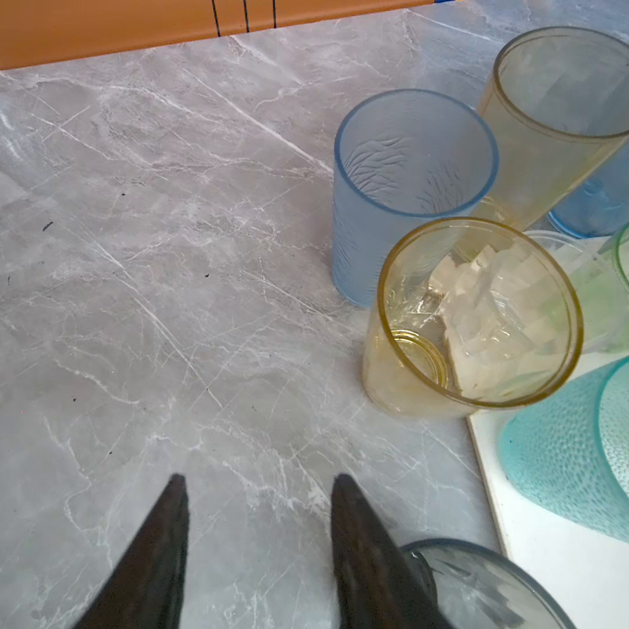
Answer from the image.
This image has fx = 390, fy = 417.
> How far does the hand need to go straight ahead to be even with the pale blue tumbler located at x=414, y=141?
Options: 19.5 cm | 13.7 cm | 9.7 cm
19.5 cm
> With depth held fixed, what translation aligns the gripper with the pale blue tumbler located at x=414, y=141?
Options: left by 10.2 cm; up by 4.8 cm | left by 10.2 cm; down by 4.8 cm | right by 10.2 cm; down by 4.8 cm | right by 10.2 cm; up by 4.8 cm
right by 10.2 cm; up by 4.8 cm
